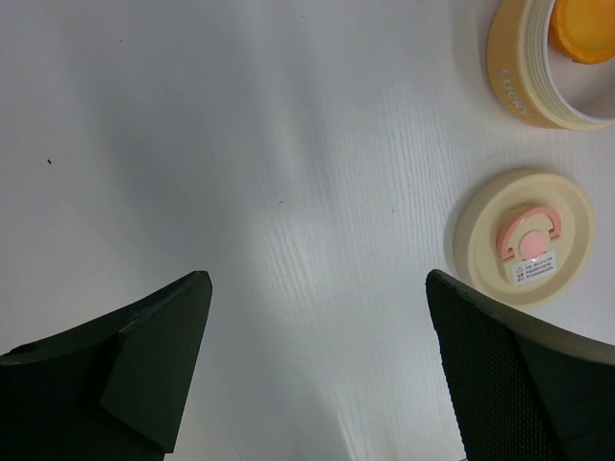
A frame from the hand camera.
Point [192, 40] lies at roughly 233mm from the camera.
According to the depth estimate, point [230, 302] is 283mm from the camera.
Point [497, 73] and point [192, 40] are 204mm apart.
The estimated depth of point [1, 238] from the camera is 243mm.
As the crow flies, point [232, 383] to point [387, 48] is 278mm.
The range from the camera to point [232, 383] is 302mm.
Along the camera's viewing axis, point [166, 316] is 108mm out.
